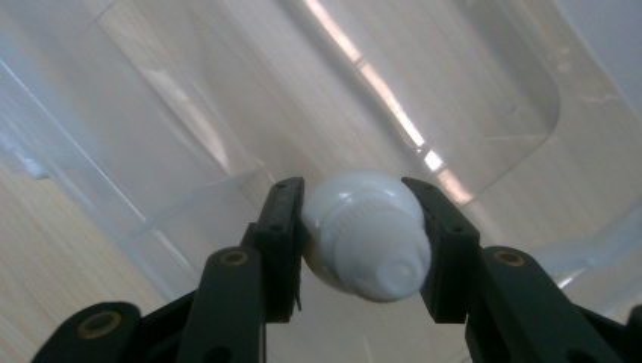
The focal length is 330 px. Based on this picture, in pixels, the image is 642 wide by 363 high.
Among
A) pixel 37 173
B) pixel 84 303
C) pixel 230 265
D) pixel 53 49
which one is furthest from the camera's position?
pixel 84 303

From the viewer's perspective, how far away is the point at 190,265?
0.655 ft

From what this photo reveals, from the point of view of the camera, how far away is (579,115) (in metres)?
0.19

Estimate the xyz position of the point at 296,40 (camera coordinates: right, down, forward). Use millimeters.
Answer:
(-13, -79, 182)

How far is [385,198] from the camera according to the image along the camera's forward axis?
0.08 metres

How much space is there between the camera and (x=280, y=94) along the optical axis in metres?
0.19

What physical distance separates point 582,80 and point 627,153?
5.3 cm

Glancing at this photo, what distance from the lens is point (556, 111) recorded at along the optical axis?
19.0 centimetres

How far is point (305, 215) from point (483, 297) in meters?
0.04

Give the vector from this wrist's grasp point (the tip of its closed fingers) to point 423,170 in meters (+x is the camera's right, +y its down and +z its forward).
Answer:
(0.052, -0.016, 0.082)

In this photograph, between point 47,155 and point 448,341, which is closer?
point 47,155

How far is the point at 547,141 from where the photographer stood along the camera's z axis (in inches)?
7.57

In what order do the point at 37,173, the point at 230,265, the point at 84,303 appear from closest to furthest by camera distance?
1. the point at 230,265
2. the point at 37,173
3. the point at 84,303

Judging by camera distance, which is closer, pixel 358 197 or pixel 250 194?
pixel 358 197

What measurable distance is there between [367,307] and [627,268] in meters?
0.17

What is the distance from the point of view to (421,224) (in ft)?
0.28

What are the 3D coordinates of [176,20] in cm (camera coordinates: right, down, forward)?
(-7.9, -9.0, 18.0)

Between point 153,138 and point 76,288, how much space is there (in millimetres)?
106

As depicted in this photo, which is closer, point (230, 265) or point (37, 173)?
point (230, 265)

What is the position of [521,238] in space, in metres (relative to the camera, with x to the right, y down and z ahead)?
(0.124, 0.034, 0.201)

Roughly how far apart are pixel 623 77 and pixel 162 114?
0.868 feet

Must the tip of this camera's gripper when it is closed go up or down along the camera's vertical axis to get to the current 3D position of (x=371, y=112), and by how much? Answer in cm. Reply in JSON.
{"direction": "up", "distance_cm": 4.8}

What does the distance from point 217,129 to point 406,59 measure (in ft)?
0.38

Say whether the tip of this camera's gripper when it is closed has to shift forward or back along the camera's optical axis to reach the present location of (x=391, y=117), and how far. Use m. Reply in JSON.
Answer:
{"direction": "forward", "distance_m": 0.077}

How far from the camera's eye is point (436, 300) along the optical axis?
7.8 centimetres

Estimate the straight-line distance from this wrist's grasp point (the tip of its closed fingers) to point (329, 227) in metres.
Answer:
0.04

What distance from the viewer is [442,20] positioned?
0.18m
